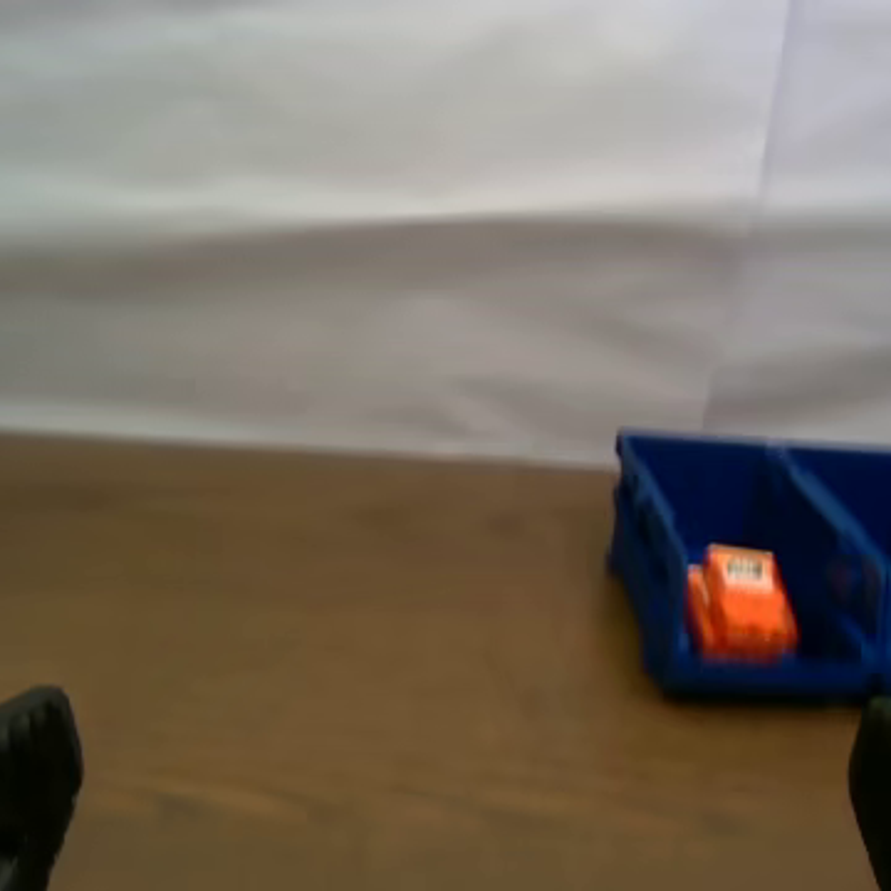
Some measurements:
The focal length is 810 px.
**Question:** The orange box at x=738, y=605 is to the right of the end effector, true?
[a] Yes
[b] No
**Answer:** [a] Yes

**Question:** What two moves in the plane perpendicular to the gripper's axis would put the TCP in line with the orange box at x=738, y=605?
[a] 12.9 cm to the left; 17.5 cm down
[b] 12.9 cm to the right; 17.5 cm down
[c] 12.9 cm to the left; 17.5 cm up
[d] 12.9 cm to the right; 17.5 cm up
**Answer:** [b] 12.9 cm to the right; 17.5 cm down

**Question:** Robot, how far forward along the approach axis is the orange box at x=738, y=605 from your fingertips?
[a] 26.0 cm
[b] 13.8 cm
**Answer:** [a] 26.0 cm

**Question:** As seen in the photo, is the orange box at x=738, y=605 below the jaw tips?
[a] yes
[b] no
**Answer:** [b] no

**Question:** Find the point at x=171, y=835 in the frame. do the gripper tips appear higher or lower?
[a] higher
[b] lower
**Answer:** [a] higher

